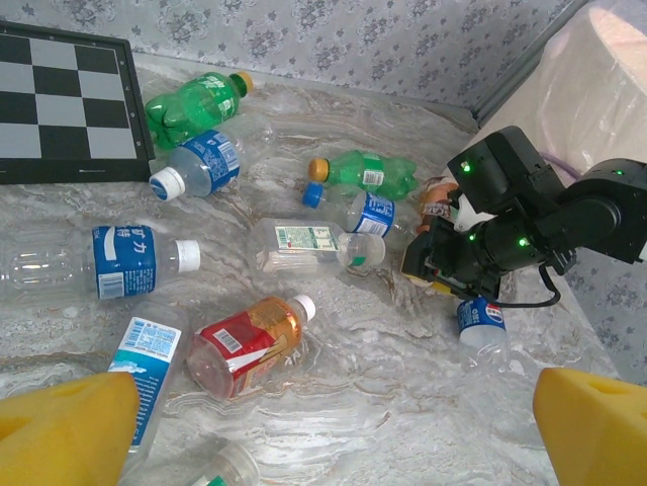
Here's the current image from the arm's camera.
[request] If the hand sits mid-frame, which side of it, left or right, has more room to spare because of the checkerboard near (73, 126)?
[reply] Right.
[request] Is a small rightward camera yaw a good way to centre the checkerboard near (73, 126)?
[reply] No.
